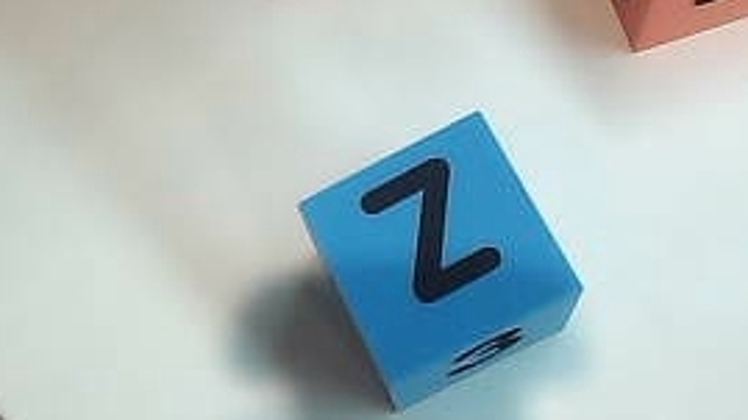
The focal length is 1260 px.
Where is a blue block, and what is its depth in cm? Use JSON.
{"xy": [437, 251], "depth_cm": 29.6}
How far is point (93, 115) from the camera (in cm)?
37.2
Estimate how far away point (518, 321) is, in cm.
29.0
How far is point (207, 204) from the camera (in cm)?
35.9
